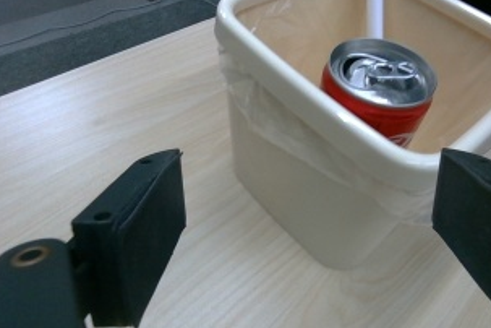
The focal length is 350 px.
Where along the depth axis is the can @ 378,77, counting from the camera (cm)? 17.2 cm.
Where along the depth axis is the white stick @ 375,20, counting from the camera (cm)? 25.9 cm.
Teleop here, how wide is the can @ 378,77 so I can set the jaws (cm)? 5.6 cm.
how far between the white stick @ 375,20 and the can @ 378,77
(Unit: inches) 4.2 in.
